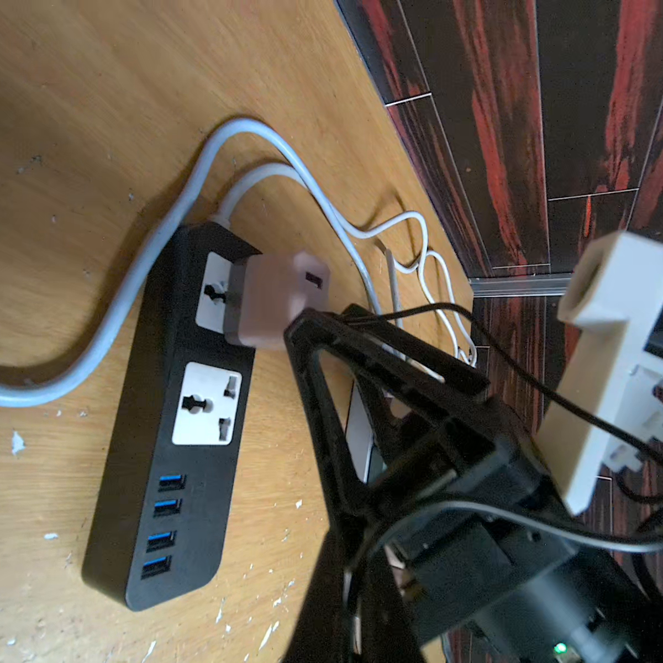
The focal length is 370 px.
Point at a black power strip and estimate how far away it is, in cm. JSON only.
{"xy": [160, 521], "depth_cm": 15.7}
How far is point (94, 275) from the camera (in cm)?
16.1
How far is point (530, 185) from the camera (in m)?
0.51
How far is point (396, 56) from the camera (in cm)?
36.9
